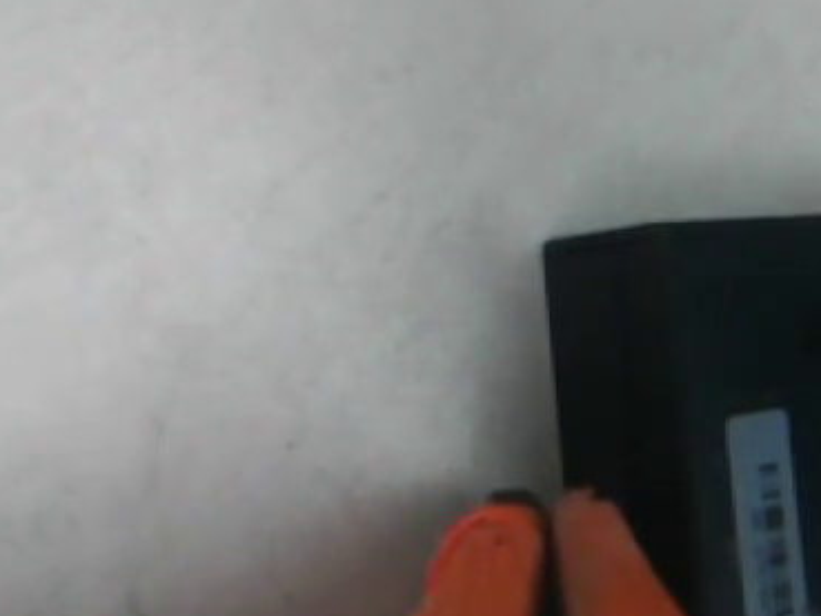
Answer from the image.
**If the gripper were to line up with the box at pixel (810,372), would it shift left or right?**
right

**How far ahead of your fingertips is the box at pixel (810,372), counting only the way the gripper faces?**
That'd be 7 millimetres.

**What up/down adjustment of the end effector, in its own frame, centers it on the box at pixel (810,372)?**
Move 21 millimetres up.

